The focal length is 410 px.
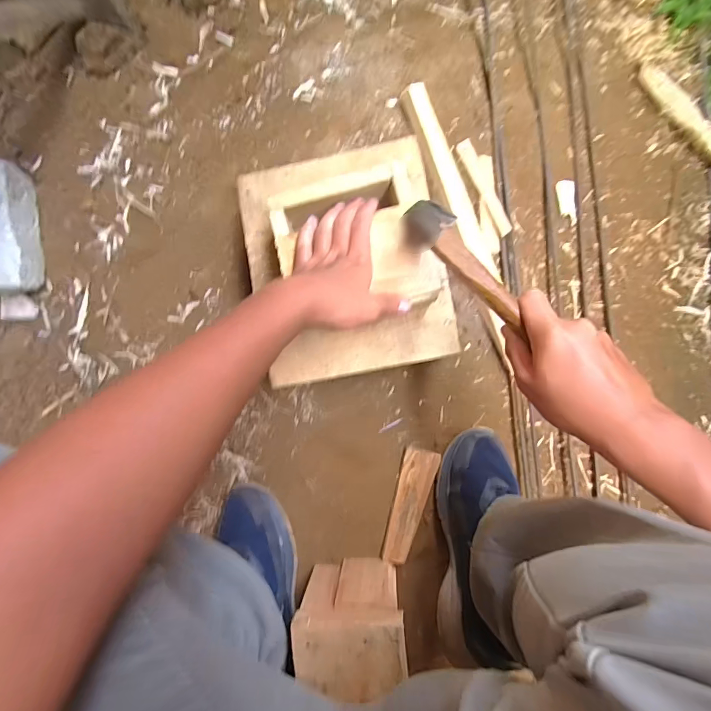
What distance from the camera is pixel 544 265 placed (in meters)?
0.650

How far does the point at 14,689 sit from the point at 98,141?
81.3 centimetres

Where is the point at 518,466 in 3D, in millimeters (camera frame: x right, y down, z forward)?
(242, 164, 601)

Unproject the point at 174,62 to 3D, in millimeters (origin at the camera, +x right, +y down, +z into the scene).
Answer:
(-303, -492, 680)

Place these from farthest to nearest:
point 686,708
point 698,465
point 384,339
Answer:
point 384,339 > point 698,465 > point 686,708

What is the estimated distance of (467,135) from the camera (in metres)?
0.614

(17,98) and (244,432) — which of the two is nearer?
(244,432)

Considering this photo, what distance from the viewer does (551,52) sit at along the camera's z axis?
701 millimetres

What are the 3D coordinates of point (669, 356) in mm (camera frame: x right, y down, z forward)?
(498, 1, 643)

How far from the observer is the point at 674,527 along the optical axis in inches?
8.83

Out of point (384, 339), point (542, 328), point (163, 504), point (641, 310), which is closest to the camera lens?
point (163, 504)

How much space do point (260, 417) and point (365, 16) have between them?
2.205ft

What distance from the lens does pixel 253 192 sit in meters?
0.500

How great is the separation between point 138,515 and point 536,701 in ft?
0.681

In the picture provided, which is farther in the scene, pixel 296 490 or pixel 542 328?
pixel 296 490

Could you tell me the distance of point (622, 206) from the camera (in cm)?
67.4

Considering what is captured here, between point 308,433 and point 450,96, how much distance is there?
55.5cm

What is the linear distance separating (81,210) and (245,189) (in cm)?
35.1

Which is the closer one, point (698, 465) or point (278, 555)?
point (698, 465)

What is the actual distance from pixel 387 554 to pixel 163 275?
53.9 cm

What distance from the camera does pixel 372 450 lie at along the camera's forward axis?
0.564m

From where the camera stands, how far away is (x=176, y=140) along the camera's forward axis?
671 mm

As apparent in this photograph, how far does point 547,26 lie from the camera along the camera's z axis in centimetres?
71.9
